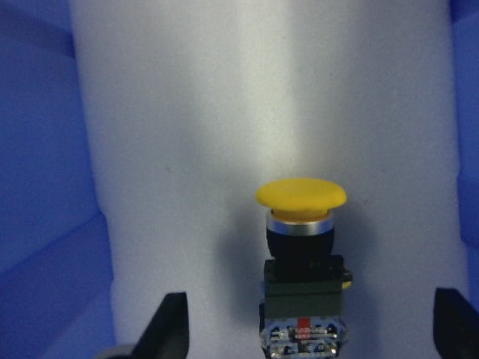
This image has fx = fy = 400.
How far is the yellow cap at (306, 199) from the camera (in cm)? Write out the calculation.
Physical span ~ 4.0 cm
Endpoints: (256, 199), (346, 199)
Apparent span = 346 - 256 = 90 px
Distance = focal length * physical span / apparent span = 400 * 4.0 / 90 = 17.8 cm
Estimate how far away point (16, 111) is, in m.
0.133
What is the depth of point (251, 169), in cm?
19.3
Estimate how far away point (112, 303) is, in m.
0.193
